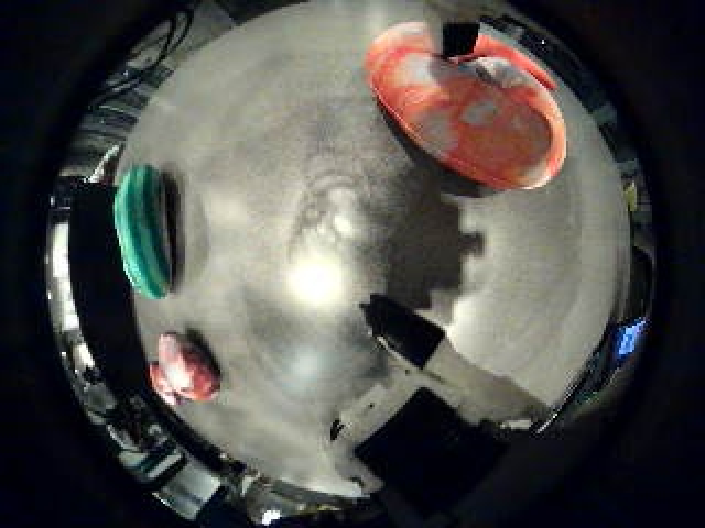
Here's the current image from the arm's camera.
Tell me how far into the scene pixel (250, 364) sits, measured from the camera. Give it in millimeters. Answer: Roughly 90 mm
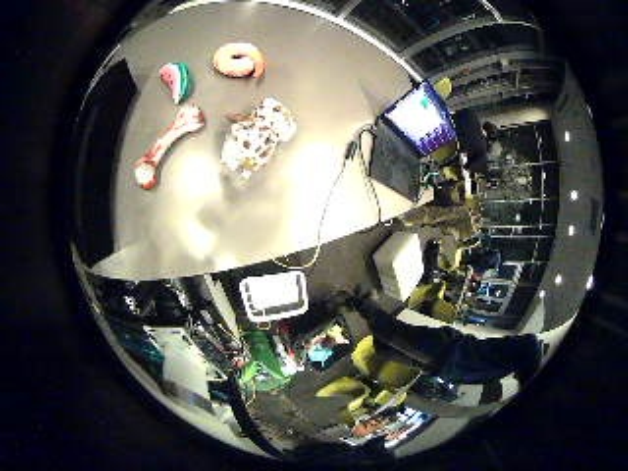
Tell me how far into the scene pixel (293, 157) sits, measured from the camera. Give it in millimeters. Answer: Roughly 337 mm
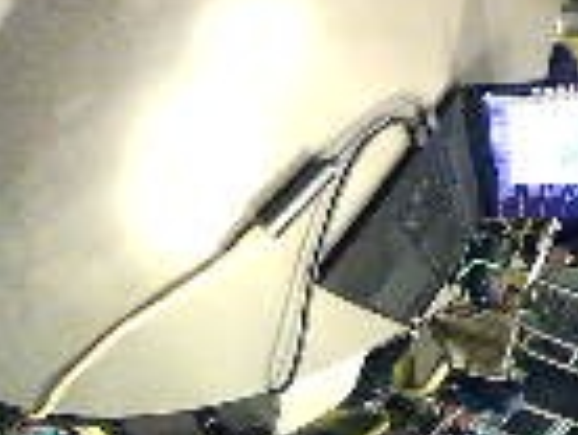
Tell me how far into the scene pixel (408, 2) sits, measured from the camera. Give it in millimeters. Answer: Roughly 194 mm
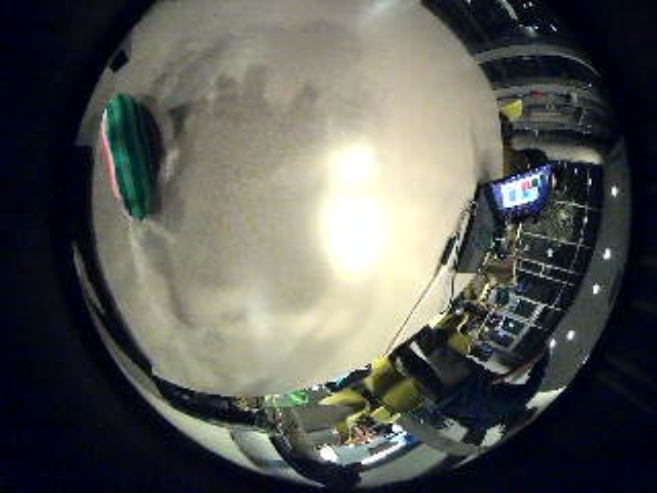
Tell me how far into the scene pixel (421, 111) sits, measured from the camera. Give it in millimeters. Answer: Roughly 207 mm
